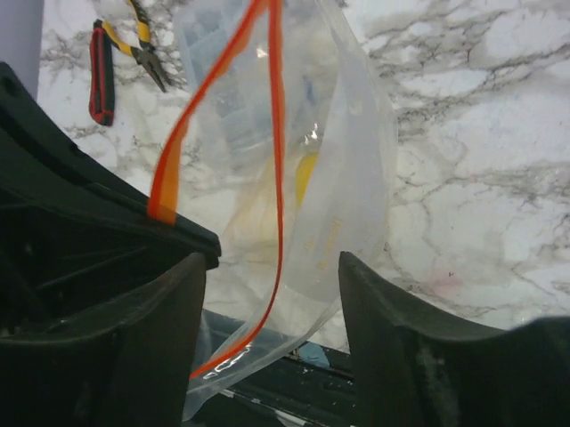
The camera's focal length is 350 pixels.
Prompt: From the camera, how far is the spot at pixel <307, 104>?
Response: ~389 millimetres

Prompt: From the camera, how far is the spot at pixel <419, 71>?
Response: ~348 millimetres

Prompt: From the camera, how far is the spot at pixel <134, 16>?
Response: ~510 millimetres

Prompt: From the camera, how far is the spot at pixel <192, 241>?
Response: ~168 millimetres

